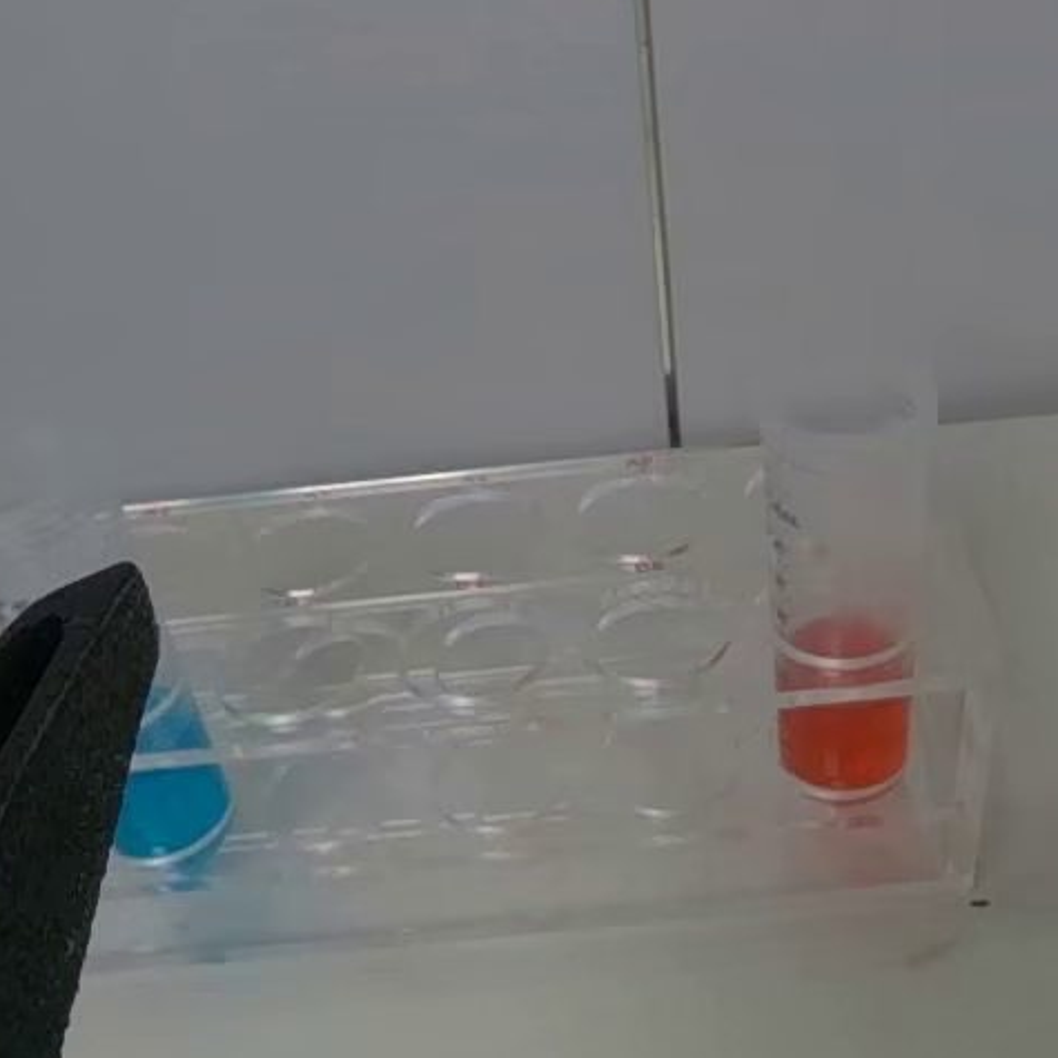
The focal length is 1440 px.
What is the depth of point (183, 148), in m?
0.383
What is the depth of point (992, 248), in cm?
41.7
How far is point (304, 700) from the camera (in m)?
0.378
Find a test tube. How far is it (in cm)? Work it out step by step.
Location: (840, 651)
Edge pixels: (771, 592), (923, 592)
Size in pixels = 923 - 771 = 152 px
True size ~ 2.9 cm
Distance from the camera = focal length * true size / size in pixels = 1440 * 2.9 / 152 = 27.5 cm
